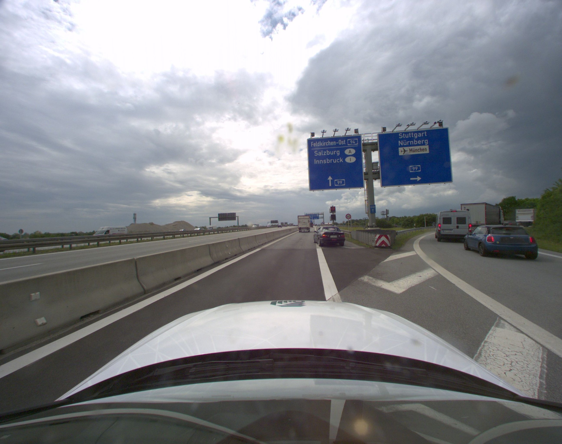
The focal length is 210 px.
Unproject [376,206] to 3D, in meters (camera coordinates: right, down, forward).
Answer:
(9.50, -1.49, 21.90)

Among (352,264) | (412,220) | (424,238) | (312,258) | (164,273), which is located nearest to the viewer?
(164,273)

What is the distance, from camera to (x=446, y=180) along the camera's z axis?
2116 centimetres

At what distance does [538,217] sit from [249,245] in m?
35.2

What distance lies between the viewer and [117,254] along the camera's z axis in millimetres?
12034

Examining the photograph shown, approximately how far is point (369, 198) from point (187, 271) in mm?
20284

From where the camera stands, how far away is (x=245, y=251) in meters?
12.2

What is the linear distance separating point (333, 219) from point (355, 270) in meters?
54.9

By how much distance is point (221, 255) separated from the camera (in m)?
9.14

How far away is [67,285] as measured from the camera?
3.43m

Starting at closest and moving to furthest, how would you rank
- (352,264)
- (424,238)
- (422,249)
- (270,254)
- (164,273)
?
(164,273) → (352,264) → (270,254) → (422,249) → (424,238)

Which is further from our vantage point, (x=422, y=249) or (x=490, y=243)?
(x=422, y=249)

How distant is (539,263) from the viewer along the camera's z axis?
313 inches

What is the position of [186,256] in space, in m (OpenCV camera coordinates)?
(-3.17, 1.14, 6.78)

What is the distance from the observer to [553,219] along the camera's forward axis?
59.1ft

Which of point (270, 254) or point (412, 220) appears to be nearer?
point (270, 254)

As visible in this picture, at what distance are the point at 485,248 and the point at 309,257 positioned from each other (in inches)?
312

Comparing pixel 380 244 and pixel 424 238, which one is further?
pixel 424 238

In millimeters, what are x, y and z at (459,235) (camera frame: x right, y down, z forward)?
(13217, 1116, 15936)

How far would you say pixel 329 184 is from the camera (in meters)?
22.3

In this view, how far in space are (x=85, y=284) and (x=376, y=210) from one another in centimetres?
2286

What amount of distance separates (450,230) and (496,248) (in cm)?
800

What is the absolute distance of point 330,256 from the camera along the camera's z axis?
9.58 meters
